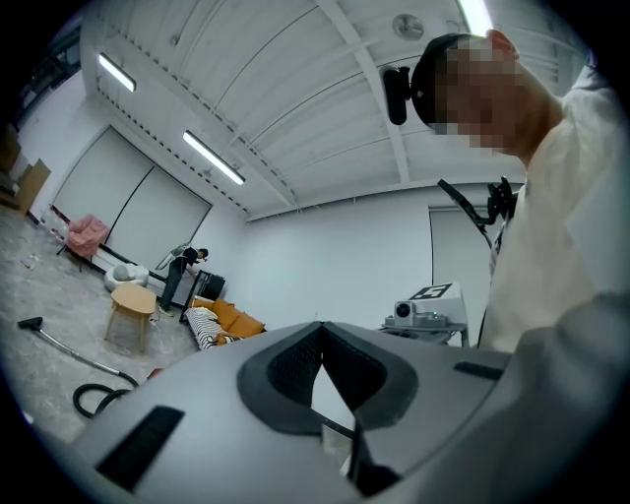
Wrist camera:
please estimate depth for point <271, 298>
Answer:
2.09 m
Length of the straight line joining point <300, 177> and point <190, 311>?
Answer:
2.89 m
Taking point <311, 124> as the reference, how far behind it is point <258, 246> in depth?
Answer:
1.58 m
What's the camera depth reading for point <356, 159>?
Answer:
1.71 m
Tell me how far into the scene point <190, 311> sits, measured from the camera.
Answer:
1.94 m
